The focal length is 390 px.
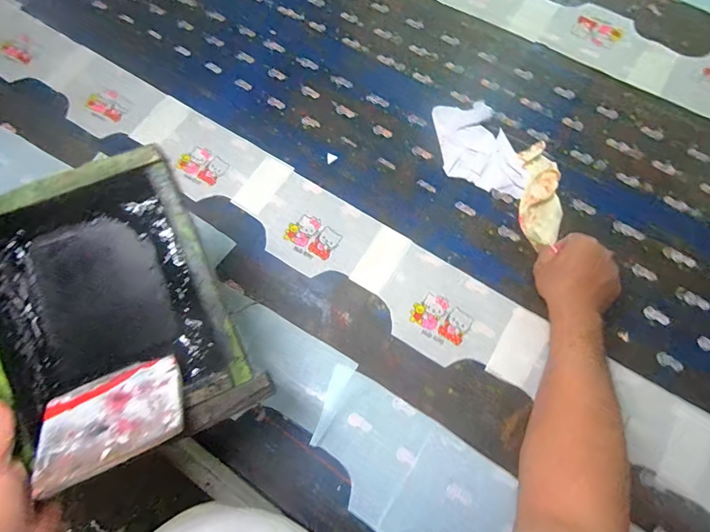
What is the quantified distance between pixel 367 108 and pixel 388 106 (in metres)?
0.04

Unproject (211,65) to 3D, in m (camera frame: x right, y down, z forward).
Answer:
(-0.269, -0.375, 0.730)

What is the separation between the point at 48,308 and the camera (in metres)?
0.42

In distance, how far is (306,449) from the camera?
20.52 inches

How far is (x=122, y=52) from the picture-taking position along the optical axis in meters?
0.75

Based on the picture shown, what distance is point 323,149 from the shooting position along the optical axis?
2.167ft

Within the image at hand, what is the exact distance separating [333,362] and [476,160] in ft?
1.28

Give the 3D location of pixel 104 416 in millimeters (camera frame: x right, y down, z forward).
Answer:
(-233, 140, 362)

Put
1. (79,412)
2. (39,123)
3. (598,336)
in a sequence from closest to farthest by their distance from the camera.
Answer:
1. (79,412)
2. (598,336)
3. (39,123)

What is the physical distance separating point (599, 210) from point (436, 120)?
0.30 meters

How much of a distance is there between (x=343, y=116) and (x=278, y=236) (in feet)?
0.82

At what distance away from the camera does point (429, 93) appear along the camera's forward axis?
689mm

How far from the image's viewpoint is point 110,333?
424 mm

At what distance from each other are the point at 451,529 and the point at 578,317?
30.8 cm

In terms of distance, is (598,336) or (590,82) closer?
(598,336)

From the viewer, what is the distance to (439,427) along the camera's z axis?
52.1 cm

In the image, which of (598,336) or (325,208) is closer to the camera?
(598,336)

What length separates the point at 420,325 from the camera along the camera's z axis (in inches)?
22.27

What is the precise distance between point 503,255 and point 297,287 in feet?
1.02

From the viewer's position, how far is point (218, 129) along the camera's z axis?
68.6 centimetres

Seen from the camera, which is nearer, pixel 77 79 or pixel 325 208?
pixel 325 208

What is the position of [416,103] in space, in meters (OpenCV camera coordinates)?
(0.108, -0.287, 0.685)

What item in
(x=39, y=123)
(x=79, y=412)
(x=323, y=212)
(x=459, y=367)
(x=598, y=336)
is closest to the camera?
(x=79, y=412)
